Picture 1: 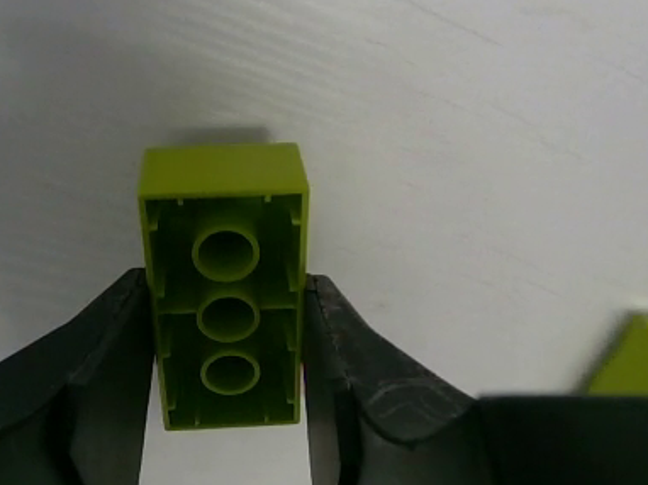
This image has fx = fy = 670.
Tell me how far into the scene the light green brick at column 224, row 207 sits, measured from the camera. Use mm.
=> ~127 millimeters
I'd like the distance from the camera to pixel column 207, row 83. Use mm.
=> ~137 millimeters
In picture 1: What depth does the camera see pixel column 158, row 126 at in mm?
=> ~139 millimeters
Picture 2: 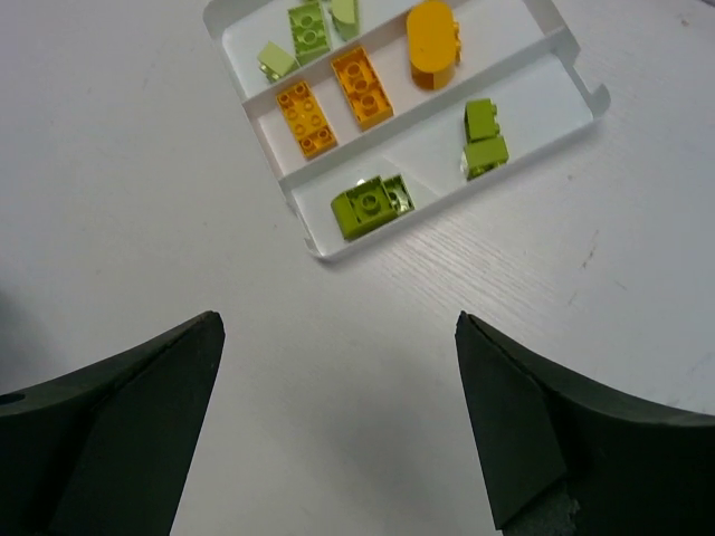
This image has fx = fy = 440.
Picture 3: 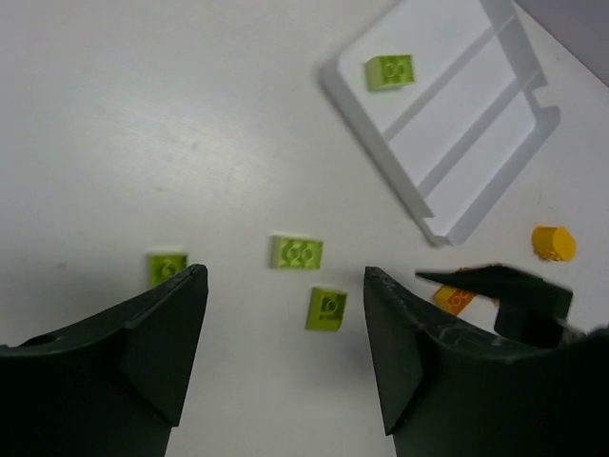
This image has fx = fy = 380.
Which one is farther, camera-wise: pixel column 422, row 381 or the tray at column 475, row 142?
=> the tray at column 475, row 142
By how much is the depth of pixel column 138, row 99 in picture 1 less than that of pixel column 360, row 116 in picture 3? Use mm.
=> 258 millimeters
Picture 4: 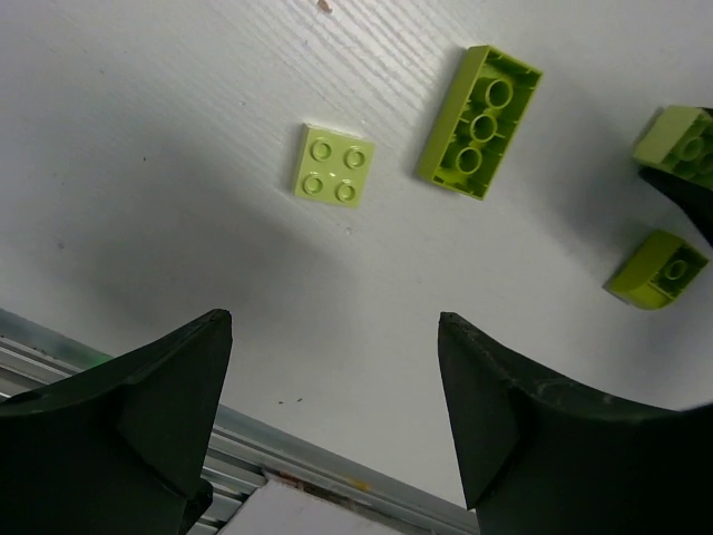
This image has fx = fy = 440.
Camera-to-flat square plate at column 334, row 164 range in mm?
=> ~199 millimeters
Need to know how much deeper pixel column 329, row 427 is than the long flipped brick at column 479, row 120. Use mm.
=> ~80 millimeters
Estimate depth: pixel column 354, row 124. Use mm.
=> ~213 millimeters
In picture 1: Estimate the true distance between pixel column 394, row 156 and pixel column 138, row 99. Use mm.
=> ~61 millimeters
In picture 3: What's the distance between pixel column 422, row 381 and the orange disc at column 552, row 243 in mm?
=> ~571 millimeters
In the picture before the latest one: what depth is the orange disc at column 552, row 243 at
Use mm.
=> ~535 millimeters
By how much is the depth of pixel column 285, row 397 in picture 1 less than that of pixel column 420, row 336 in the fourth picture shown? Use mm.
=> 121 millimeters
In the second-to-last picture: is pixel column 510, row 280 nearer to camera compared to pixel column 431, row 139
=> yes
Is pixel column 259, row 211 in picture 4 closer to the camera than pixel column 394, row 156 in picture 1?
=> no
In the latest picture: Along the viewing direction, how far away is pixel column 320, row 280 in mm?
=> ~244 millimeters
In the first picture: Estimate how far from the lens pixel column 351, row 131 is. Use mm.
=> ~153 millimeters
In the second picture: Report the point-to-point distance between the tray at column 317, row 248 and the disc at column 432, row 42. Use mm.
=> ~197 millimeters
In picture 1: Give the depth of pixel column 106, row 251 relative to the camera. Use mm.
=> ~153 millimeters
